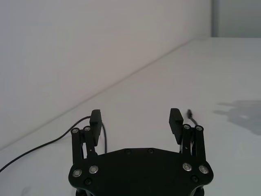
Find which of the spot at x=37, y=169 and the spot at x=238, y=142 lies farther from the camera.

spot at x=37, y=169

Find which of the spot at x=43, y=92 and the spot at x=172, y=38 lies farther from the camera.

spot at x=172, y=38

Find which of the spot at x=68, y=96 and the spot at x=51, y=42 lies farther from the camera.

spot at x=68, y=96

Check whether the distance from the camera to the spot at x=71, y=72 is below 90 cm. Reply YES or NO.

YES

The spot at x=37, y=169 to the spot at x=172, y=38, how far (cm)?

73.7

